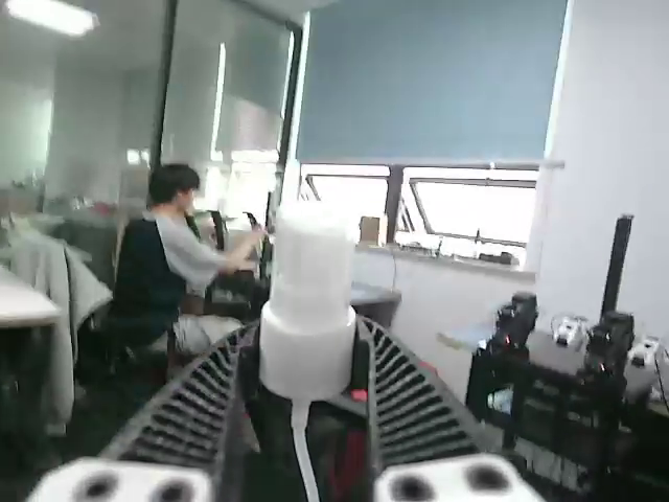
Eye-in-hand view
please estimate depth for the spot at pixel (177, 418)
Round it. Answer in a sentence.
Measured from the camera, the spot at pixel (177, 418) is 0.1 metres away.
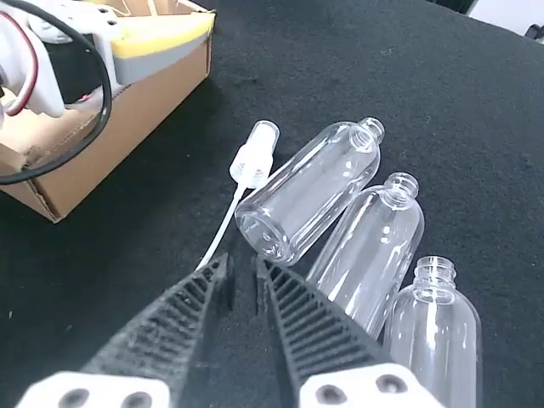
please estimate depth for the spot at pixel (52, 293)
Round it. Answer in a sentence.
Measured from the camera, the spot at pixel (52, 293) is 0.2 metres away.
